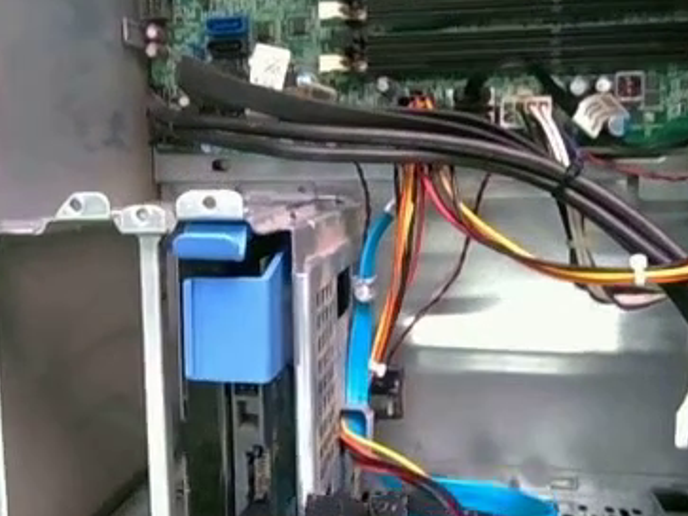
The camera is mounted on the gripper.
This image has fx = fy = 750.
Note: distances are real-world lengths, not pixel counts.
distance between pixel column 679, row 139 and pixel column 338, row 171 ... 5 inches.
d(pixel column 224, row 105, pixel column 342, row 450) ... 5 inches.
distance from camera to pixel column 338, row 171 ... 13 inches.
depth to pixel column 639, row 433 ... 13 inches.
